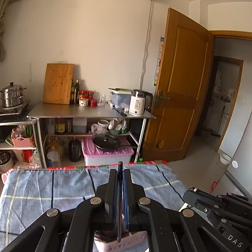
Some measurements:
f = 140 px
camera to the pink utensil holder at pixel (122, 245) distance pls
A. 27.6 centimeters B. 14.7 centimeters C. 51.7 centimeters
A
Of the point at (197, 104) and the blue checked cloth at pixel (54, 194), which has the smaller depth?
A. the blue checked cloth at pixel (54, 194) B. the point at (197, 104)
A
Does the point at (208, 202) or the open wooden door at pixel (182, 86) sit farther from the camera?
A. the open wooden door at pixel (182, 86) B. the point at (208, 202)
A
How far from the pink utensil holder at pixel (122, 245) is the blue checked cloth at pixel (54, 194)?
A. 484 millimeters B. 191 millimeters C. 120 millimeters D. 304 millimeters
D
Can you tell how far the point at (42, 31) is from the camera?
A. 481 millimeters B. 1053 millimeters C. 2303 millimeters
B
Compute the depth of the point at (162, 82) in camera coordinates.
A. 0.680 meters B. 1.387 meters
B
